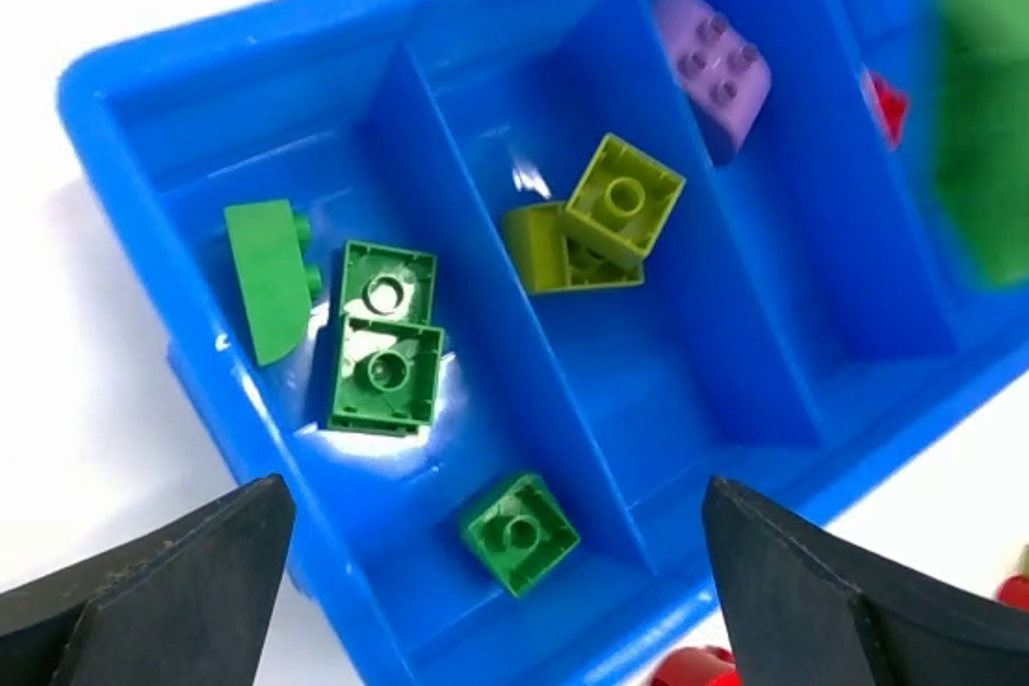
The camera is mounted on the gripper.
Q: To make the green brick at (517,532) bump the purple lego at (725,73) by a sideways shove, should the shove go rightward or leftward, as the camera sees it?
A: Rightward
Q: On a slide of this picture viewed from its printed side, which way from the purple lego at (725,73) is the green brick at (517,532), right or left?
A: Left
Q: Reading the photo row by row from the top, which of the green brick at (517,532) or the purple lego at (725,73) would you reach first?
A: The purple lego
